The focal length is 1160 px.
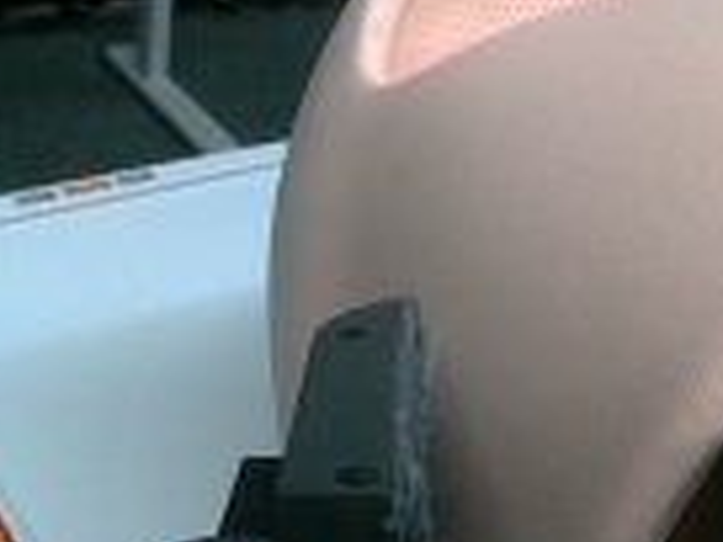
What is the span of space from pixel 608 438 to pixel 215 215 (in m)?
0.22

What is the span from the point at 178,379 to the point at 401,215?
0.418 feet

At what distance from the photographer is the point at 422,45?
0.17 m

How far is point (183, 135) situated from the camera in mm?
2060

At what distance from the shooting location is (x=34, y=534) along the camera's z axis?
20.0 centimetres

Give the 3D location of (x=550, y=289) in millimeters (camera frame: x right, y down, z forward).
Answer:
(16, 2, 93)

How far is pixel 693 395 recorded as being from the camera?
78mm

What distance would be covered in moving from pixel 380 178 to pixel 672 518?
0.215 ft

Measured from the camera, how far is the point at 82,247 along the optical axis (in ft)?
0.90

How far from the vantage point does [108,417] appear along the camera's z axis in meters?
0.23

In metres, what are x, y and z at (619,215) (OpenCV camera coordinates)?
(0.021, -0.004, 0.093)

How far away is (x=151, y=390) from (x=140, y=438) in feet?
0.05

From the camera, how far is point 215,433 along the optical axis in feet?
0.76

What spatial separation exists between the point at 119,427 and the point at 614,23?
141mm

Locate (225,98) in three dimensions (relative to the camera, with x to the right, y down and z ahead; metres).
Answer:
(-0.254, -0.328, 2.250)

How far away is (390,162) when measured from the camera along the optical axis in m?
0.14

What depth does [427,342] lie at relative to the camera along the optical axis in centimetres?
10.5

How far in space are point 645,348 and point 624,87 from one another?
32mm
